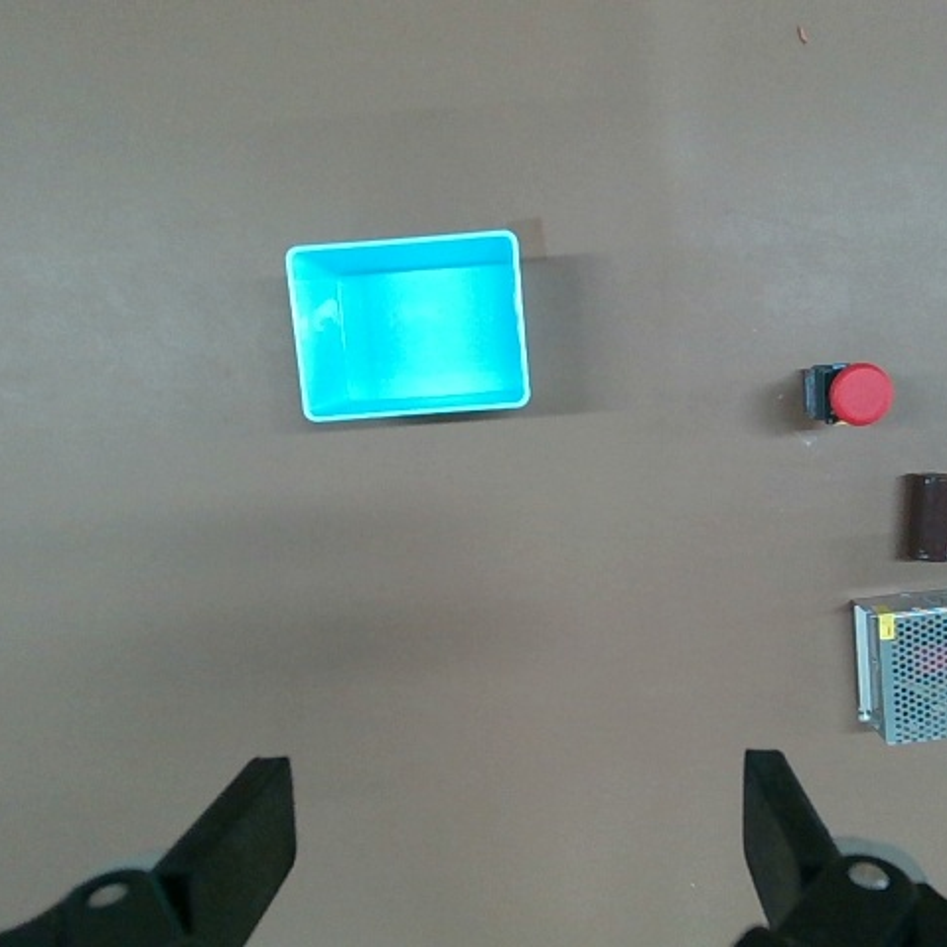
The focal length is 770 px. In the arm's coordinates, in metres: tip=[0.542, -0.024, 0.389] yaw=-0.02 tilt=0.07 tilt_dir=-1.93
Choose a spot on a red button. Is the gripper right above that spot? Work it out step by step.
Red button: at (853, 395)
Where the gripper would land: (569, 483)
Error right in the picture ≈ 0.180 m
Error up in the picture ≈ 0.065 m
Picture right, in the arm's axes = (cos(yaw), sin(yaw)) = (cos(-0.02), sin(-0.02)) = (1.000, -0.020)
Picture up, in the arm's axes = (-sin(yaw), cos(yaw)) = (0.020, 1.000)
Move = error right · picture right + error up · picture up = 0.180 · (1.000, -0.020) + 0.065 · (0.020, 1.000) = (0.181, 0.061) m
Target = tip + move = (0.542, -0.024) + (0.181, 0.061) = (0.723, 0.037) m
Length of the move = √(0.181² + 0.061²) = 0.191 m
Lined up (within 0.02 m)? 0.191 ≥ 0.02, so no
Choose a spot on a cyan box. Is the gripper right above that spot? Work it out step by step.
Cyan box: at (411, 324)
Where the gripper would land: (569, 483)
Error right in the picture ≈ -0.110 m
Error up in the picture ≈ 0.117 m
Picture right, in the arm's axes = (cos(yaw), sin(yaw)) = (cos(-0.02), sin(-0.02)) = (1.000, -0.020)
Picture up, in the arm's axes = (-sin(yaw), cos(yaw)) = (0.020, 1.000)
Move = error right · picture right + error up · picture up = -0.110 · (1.000, -0.020) + 0.117 · (0.020, 1.000) = (-0.108, 0.119) m
Target = tip + move = (0.542, -0.024) + (-0.108, 0.119) = (0.434, 0.095) m
Length of the move = √((-0.108)² + 0.119²) = 0.161 m
Lined up (within 0.02 m)? 0.161 ≥ 0.02, so no
